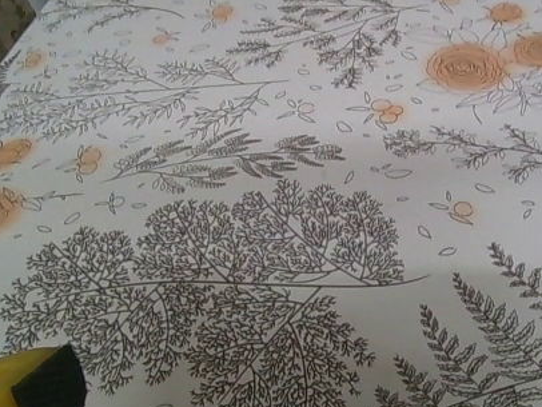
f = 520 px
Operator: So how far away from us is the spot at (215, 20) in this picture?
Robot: 324 millimetres
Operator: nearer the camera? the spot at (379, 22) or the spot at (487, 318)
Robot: the spot at (487, 318)
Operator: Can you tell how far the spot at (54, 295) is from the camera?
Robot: 213 millimetres
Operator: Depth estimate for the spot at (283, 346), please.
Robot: 181 millimetres
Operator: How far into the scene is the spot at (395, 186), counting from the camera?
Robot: 216 millimetres
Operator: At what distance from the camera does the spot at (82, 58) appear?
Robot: 321 millimetres
